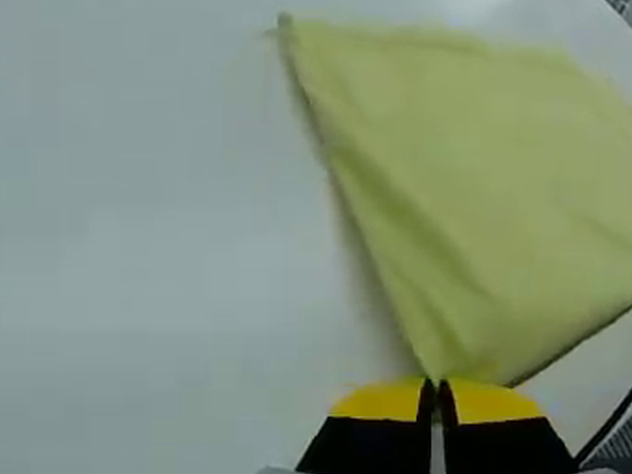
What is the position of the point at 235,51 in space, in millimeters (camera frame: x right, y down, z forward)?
(-46, -91, 183)

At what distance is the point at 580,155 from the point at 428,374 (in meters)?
0.196

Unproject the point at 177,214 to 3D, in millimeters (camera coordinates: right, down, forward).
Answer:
(-50, -7, 135)

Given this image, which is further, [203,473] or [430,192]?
[430,192]

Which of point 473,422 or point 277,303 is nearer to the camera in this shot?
point 473,422

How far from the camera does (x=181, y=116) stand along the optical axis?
0.510 ft

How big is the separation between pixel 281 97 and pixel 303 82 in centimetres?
1.4

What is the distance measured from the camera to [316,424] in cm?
11.2

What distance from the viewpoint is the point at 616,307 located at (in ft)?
0.513

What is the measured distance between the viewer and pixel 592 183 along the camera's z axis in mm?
203

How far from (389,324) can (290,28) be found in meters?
0.164

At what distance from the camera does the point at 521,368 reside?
0.132 meters

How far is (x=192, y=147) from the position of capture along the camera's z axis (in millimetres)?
150

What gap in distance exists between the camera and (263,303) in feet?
0.419

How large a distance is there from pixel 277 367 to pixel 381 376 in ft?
0.112

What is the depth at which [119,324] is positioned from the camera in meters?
0.112

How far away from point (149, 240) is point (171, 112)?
59 millimetres

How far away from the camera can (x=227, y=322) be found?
0.122 meters

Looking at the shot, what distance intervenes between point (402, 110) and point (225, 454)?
0.554ft

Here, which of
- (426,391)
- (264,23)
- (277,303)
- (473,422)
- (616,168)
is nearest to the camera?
(473,422)

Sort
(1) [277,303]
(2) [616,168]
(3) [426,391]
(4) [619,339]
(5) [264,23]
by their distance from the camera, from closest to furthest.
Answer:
(3) [426,391] < (1) [277,303] < (4) [619,339] < (5) [264,23] < (2) [616,168]

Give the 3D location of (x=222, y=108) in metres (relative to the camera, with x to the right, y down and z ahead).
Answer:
(-0.043, -0.054, 0.163)

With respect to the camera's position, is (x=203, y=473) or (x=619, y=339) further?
(x=619, y=339)
